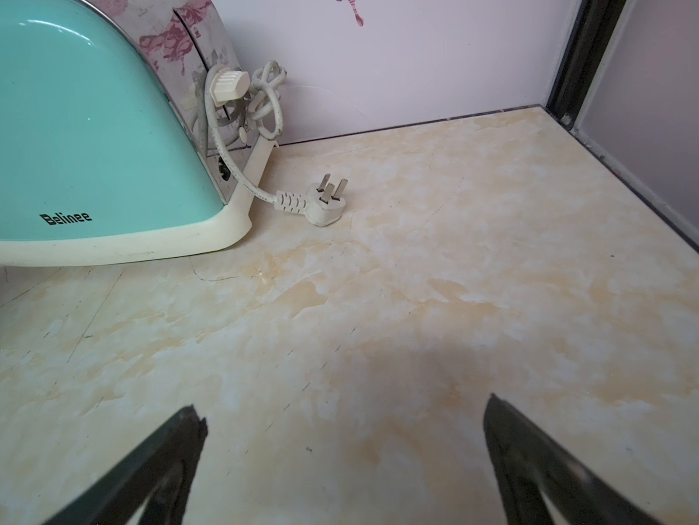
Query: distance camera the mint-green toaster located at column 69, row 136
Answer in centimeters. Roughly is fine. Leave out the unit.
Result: 20
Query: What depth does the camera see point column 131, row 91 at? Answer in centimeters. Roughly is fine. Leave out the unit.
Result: 18
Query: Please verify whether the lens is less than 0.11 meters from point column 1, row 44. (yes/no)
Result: No
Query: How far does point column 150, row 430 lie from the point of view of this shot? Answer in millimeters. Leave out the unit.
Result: 188
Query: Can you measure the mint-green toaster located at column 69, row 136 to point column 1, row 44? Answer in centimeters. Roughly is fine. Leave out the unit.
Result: 5
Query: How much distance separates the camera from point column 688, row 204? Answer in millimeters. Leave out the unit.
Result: 280
